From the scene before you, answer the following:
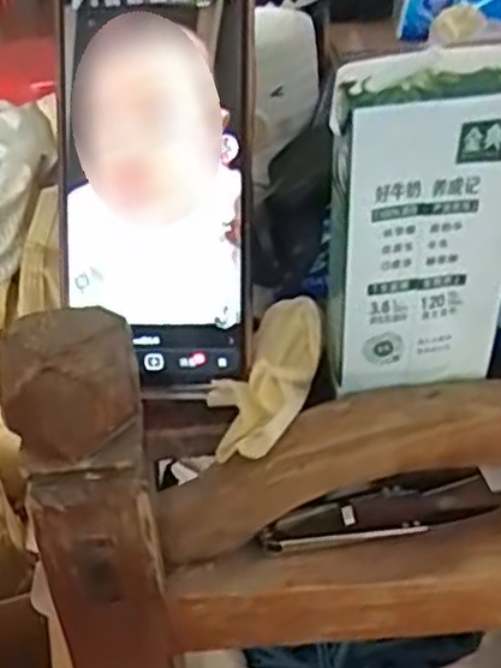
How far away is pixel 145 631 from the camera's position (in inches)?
12.83

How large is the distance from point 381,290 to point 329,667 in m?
0.455

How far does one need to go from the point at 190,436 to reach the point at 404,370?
0.286ft

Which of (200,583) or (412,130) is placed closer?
(412,130)

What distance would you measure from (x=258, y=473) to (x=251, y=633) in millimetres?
77

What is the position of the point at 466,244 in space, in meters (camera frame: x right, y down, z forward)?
(0.070, -0.029, 0.279)

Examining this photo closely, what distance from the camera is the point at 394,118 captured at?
0.247 metres

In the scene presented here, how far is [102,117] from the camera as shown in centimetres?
32.8

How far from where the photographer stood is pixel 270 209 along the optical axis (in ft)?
1.091

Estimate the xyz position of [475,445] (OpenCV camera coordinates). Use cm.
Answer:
(8.1, 4.1, 30.4)

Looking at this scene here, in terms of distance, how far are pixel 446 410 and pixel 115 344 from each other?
121mm

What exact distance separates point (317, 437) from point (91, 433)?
0.083m

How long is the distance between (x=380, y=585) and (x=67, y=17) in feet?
0.846

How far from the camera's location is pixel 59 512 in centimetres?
28.5

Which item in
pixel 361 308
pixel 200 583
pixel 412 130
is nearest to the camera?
pixel 412 130

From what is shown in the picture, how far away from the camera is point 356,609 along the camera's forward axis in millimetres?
331

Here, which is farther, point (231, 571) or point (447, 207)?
point (231, 571)

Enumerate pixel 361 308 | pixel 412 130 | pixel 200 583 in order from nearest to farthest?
pixel 412 130, pixel 361 308, pixel 200 583

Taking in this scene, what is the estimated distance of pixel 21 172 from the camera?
1.008m

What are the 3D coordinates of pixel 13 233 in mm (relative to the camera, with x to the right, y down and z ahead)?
(-278, -118, 953)

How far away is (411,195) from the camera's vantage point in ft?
0.870

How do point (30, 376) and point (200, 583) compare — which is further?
point (200, 583)

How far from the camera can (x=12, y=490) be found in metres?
1.068
